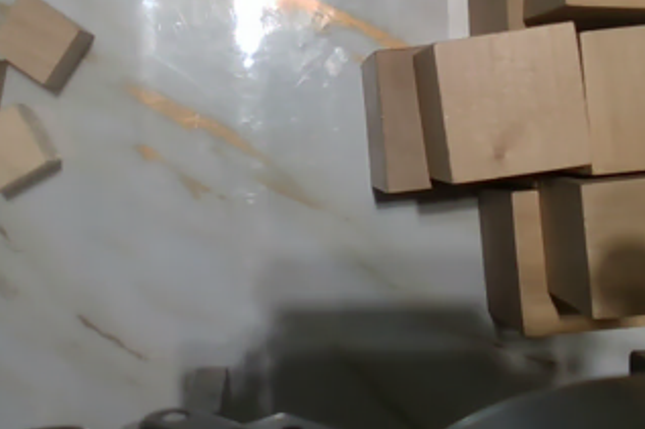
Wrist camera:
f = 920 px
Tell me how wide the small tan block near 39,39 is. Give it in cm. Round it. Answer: 4 centimeters
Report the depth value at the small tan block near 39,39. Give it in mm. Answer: Depth: 398 millimeters.
